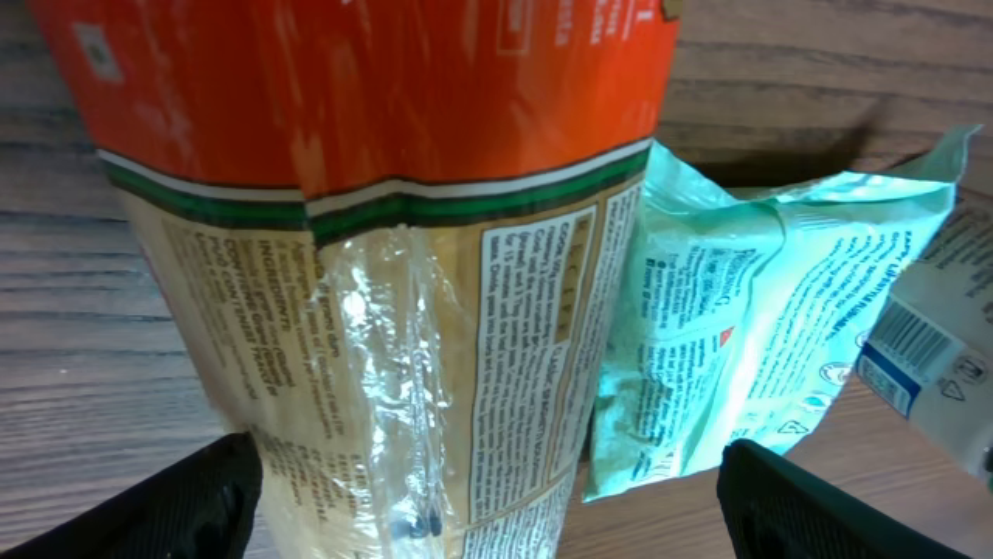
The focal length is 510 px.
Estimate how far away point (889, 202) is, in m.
0.105
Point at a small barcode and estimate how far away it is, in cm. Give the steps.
Position in the image: (908, 336)
Edge pixels: (900, 355), (922, 320)
Span in pixels = √((922 - 900)² + (355 - 320)²) = 41 px
True span ≈ 1.0 cm
Depth = focal length · true span / span in pixels = 510 · 1.0 / 41 = 12.4 cm
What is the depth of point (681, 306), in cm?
11.0
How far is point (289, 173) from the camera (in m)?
0.060
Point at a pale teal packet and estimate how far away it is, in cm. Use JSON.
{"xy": [764, 269], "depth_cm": 10.8}
